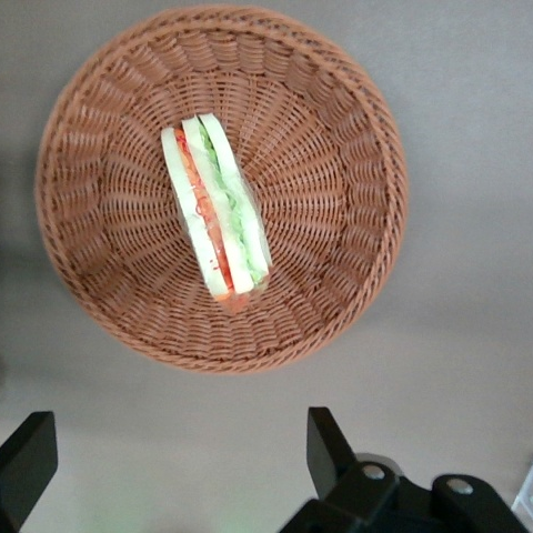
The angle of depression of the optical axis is 69 degrees.
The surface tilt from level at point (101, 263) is 58 degrees.
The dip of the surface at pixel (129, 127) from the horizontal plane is 5 degrees.
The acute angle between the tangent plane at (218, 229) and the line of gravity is 43 degrees.
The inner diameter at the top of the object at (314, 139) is 27.4 centimeters.
